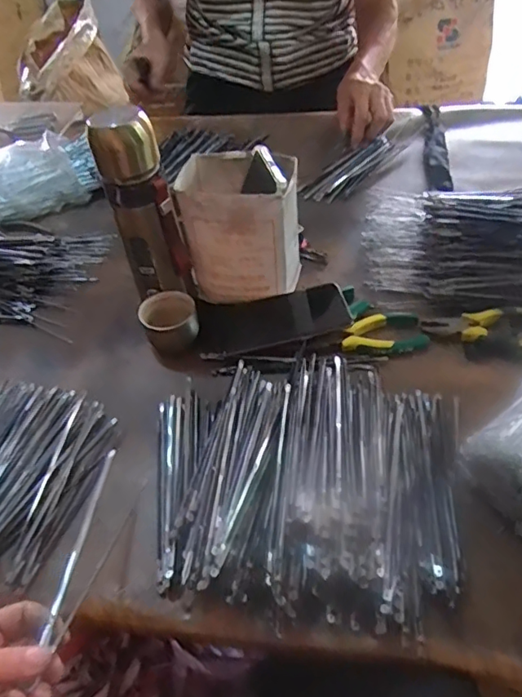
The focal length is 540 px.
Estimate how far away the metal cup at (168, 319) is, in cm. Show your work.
Edge pixels: (168, 291), (168, 355)
Actual size: about 7.4 cm
Apparent size = 355 - 291 = 64 px
Distance from the camera = focal length * actual size / apparent size = 540 * 7.4 / 64 = 62.4 cm
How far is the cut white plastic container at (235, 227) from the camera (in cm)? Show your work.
Edge pixels: (235, 151), (235, 303)
Actual size: about 17.7 cm
Apparent size = 303 - 151 = 152 px
Distance from the camera = focal length * actual size / apparent size = 540 * 17.7 / 152 = 62.9 cm
